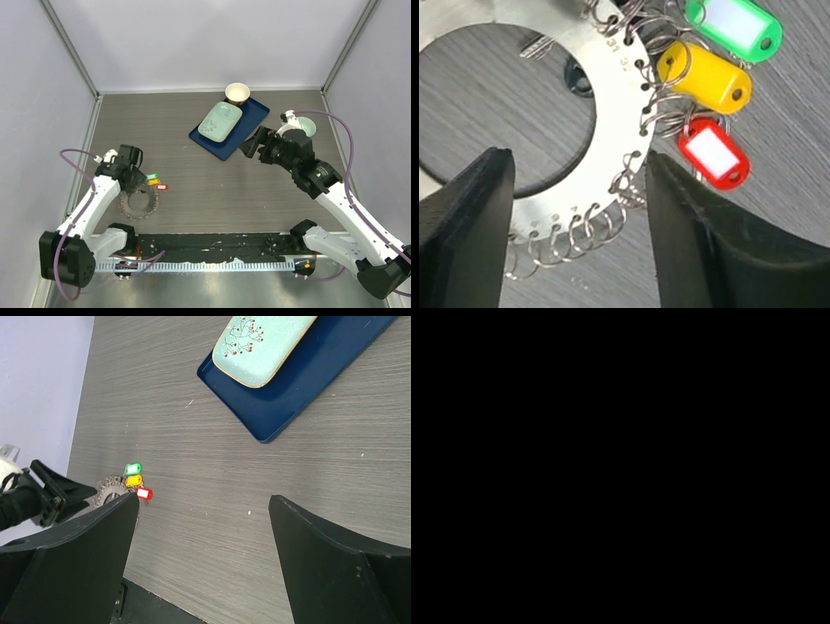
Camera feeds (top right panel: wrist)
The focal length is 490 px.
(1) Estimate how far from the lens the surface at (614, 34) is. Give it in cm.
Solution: around 19.6 cm
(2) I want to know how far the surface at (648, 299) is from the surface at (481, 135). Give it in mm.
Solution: around 137 mm
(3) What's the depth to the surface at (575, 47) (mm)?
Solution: around 196 mm
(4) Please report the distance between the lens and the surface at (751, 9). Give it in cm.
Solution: around 20.4 cm
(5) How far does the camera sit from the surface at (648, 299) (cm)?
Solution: around 28.2 cm
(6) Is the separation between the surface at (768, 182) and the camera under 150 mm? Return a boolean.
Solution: false
